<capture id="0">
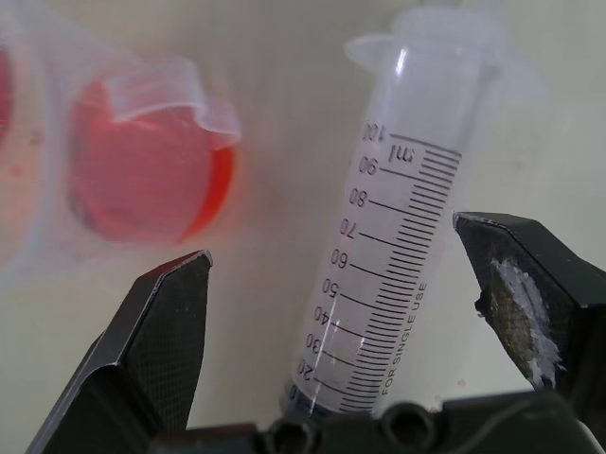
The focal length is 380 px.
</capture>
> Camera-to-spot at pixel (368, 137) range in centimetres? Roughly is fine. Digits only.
9
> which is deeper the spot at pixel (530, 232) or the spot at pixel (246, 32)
spot at pixel (246, 32)
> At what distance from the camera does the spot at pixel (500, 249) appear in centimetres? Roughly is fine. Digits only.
8
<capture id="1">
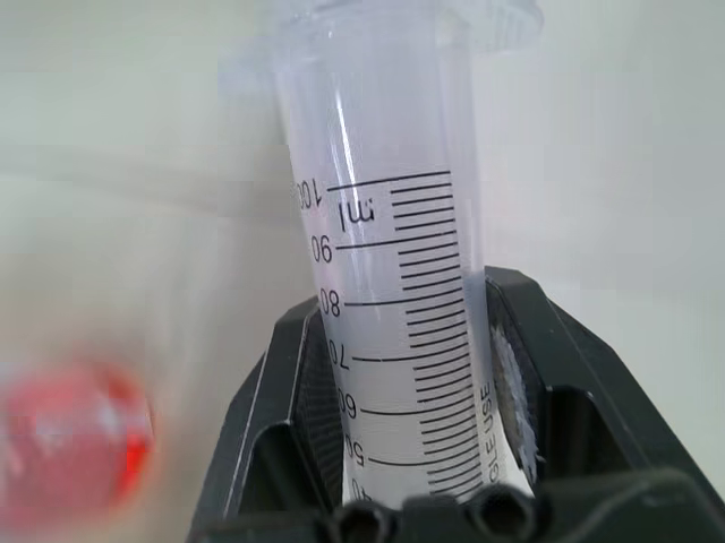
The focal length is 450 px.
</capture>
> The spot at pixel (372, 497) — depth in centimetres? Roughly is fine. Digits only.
8
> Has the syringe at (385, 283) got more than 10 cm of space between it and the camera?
nope
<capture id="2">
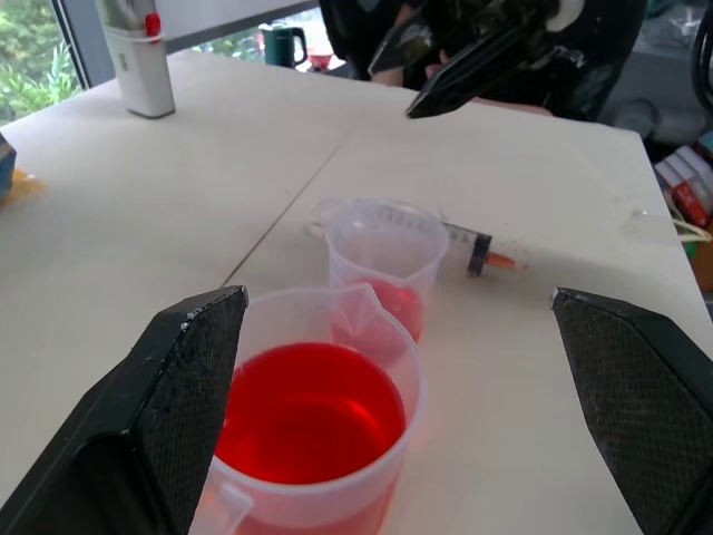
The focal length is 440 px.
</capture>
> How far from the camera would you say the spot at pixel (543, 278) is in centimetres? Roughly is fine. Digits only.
38
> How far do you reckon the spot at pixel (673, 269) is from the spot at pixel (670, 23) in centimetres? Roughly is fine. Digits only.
116
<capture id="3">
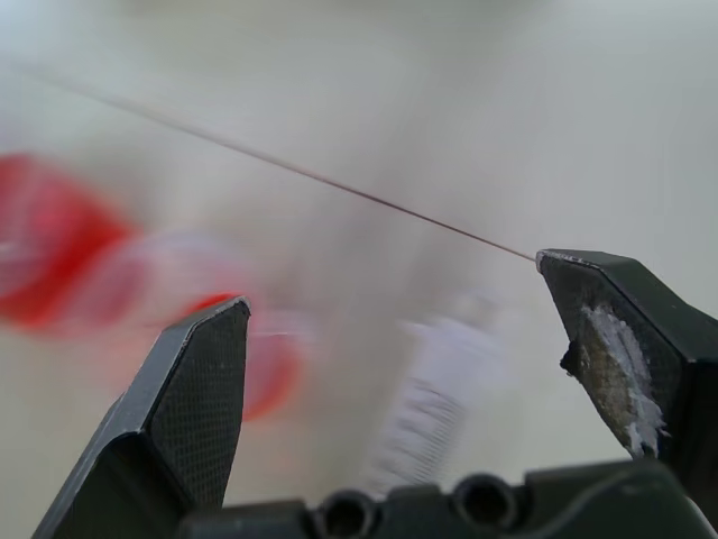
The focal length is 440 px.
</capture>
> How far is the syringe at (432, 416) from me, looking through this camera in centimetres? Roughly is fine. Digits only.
20
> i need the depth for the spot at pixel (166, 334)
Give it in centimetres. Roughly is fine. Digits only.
8
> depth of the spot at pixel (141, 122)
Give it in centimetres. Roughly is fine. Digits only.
29
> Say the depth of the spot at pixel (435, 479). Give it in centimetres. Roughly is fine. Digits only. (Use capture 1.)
8
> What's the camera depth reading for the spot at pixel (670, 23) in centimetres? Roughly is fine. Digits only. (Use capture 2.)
118
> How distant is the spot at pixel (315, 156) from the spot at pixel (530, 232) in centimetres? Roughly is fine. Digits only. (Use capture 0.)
7
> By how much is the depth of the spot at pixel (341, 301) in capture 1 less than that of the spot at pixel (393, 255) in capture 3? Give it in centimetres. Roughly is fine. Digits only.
17
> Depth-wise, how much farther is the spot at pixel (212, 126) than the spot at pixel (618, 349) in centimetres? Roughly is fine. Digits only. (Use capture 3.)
22
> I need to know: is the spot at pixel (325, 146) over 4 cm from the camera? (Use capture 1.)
yep
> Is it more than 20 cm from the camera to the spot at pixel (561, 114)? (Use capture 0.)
nope
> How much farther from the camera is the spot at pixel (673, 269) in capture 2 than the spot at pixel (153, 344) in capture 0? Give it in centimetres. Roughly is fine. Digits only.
34
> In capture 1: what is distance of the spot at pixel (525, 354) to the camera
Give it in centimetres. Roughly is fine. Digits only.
6
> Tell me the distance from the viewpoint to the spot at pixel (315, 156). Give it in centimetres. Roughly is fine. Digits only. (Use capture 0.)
13
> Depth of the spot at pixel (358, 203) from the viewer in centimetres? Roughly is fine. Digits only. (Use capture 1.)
7
